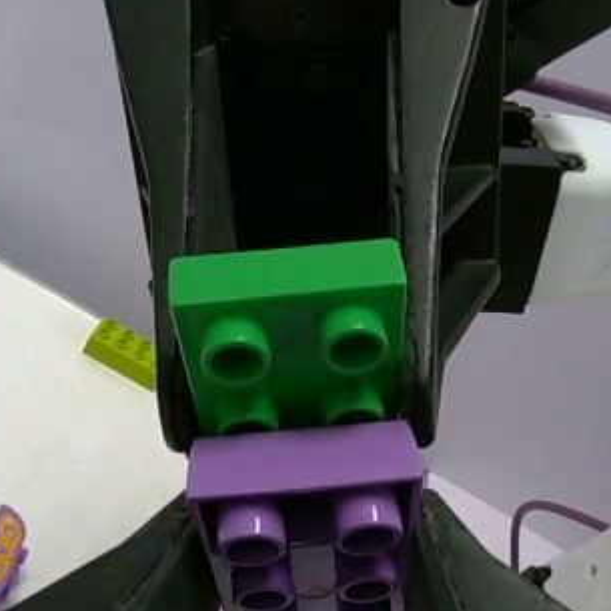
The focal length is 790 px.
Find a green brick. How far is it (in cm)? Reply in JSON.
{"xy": [289, 339], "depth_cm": 10.9}
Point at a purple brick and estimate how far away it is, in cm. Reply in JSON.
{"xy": [309, 569], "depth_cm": 12.5}
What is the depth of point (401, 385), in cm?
11.8
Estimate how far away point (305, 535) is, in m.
0.12
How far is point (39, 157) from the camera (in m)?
0.66
